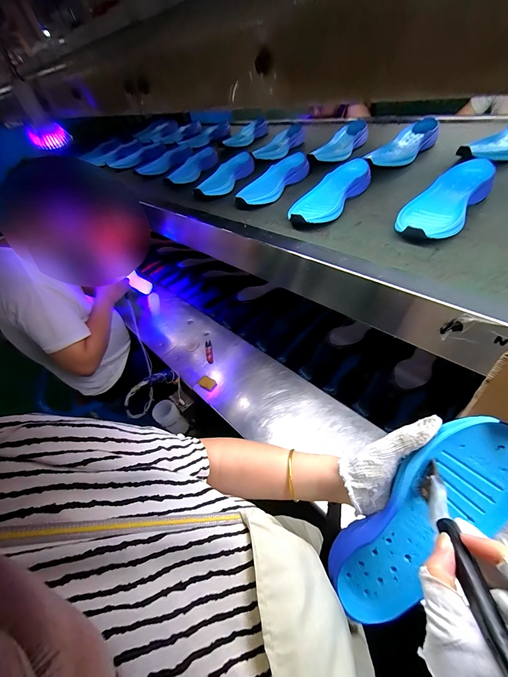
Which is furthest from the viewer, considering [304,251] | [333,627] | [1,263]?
[1,263]

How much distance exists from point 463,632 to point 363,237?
0.486 m

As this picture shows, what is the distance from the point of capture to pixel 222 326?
1031 millimetres

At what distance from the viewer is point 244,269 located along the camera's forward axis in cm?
124.2

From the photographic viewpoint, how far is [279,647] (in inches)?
7.15

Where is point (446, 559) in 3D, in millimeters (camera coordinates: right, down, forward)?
(143, 163, 201)

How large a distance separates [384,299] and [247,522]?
827 mm

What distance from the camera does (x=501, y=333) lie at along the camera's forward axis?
0.315 metres

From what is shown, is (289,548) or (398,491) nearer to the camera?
(289,548)

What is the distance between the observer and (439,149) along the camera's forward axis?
69.8 cm

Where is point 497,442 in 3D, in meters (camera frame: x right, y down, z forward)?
(0.227, 0.097, 0.253)

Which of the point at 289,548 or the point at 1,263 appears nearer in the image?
the point at 289,548

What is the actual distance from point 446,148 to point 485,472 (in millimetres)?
811

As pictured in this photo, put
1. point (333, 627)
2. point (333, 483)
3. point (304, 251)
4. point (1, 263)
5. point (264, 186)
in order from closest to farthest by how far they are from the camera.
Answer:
point (333, 627)
point (333, 483)
point (304, 251)
point (264, 186)
point (1, 263)

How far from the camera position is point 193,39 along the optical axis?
0.822 ft

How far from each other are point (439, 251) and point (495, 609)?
41.6cm

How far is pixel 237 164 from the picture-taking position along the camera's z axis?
2.644ft

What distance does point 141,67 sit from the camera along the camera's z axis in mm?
337

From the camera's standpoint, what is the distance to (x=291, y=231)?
1.775ft

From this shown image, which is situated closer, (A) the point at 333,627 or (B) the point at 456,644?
(B) the point at 456,644

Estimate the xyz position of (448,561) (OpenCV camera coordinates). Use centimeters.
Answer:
(14.3, 16.5, 20.0)

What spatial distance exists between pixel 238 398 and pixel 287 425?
173 millimetres

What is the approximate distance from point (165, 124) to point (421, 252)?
5.622 feet
